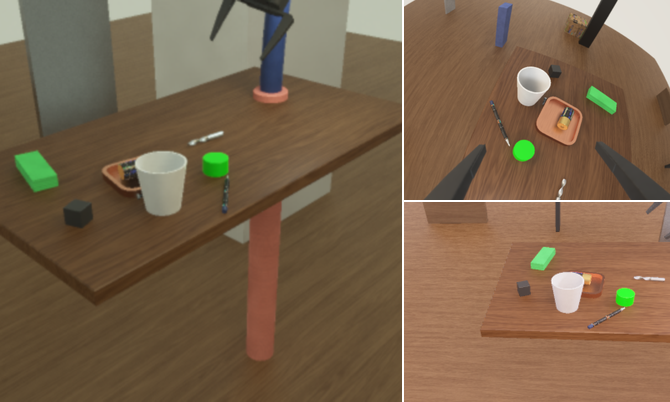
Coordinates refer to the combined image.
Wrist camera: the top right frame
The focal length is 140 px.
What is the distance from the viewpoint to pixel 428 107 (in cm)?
110.4

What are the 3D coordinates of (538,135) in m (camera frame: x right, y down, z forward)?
(0.004, 0.097, 0.367)

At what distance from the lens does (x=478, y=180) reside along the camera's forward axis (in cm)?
26.6

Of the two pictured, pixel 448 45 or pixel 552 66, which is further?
pixel 448 45

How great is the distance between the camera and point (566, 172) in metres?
0.33

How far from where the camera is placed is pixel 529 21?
2.43 meters

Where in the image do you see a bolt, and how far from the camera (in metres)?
(544, 101), 0.422 metres

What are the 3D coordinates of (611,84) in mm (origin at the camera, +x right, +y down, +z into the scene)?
(353, -71, 581)

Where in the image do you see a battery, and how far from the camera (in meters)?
(565,118), 0.375 meters

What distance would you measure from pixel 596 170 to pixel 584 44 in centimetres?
252.1

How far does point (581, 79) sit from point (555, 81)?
12.1cm

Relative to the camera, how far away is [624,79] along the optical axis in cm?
225.8

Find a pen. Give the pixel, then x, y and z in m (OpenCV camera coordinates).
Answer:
(499, 122), at (-0.098, 0.058, 0.347)

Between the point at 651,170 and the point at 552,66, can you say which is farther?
the point at 651,170

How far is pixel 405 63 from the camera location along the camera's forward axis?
123.8 cm

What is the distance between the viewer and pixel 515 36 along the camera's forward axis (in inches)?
79.55

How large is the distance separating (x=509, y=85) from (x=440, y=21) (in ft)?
8.71

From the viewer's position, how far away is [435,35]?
1631mm

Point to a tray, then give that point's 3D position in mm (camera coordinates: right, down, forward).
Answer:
[552, 118], at (45, 55, 402)

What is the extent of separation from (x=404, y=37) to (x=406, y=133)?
191.4 centimetres

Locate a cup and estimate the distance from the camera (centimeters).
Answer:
(533,84), 41.5 centimeters

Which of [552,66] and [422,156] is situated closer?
[552,66]

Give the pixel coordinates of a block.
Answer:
(554, 71)
